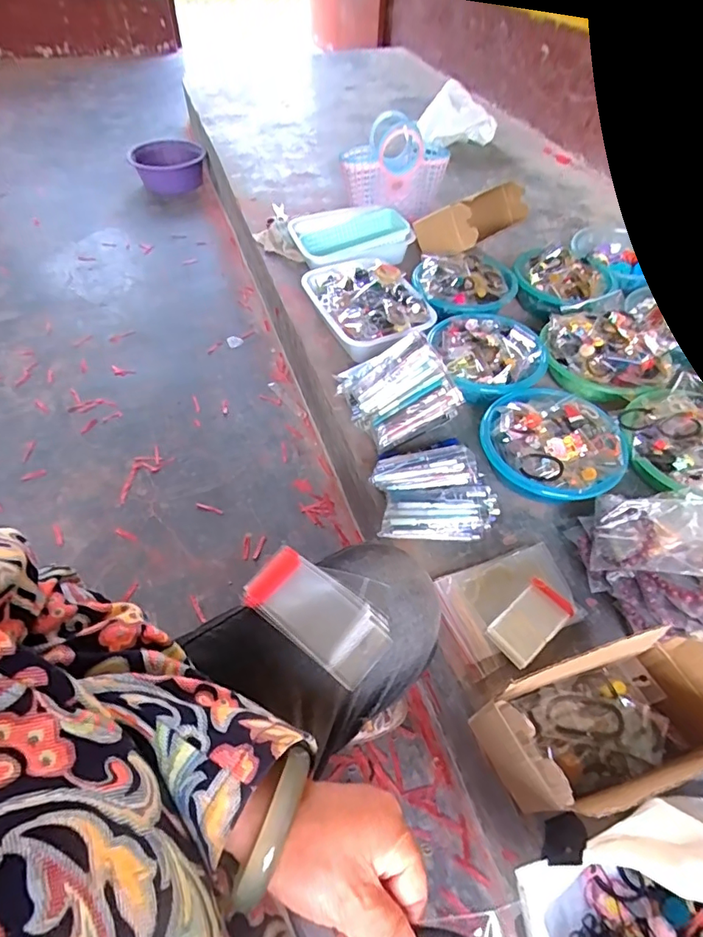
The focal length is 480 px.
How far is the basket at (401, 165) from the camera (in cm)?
120.5
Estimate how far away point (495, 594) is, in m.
0.668
